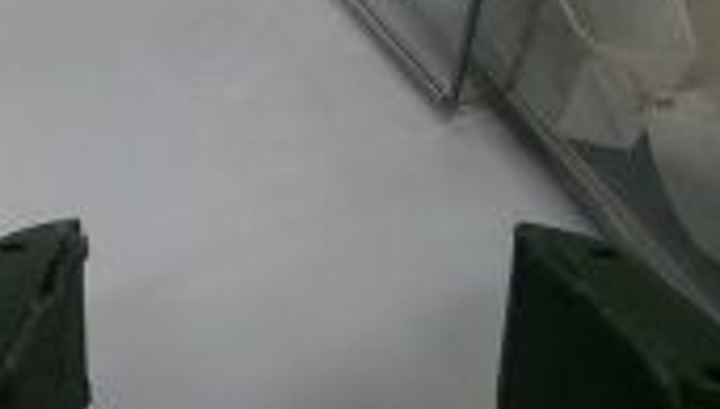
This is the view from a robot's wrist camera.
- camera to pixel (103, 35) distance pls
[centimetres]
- Estimated at 16.8 centimeters.
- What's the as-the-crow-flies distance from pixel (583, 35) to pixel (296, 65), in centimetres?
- Around 5.5 centimeters.
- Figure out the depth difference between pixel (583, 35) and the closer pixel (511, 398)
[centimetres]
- Pixel (583, 35) sits 3.4 centimeters further back.
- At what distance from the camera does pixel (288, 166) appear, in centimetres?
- The camera is 15.2 centimeters from pixel (288, 166).
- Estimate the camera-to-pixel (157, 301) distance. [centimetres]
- Roughly 13.2 centimeters from the viewpoint.
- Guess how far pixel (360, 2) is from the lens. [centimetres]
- The camera is 18.0 centimeters from pixel (360, 2).
